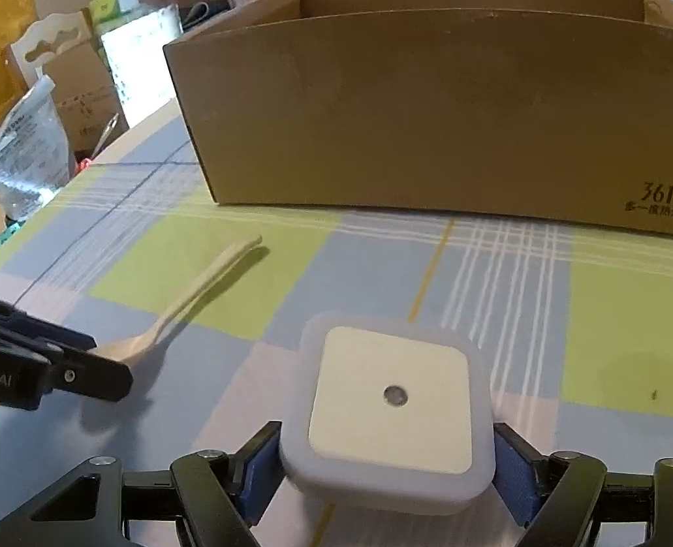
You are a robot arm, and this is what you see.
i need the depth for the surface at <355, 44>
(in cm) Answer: 24.3
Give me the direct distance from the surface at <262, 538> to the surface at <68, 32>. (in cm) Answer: 169.1
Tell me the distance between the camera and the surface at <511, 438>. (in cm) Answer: 11.2
